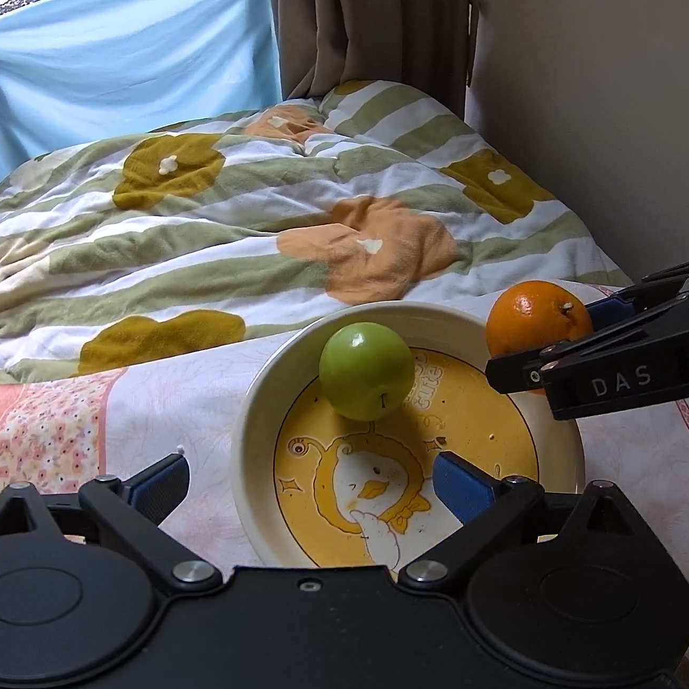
The breadth of the green apple is about 5.3 centimeters.
The depth of the green apple is 20.5 centimeters.
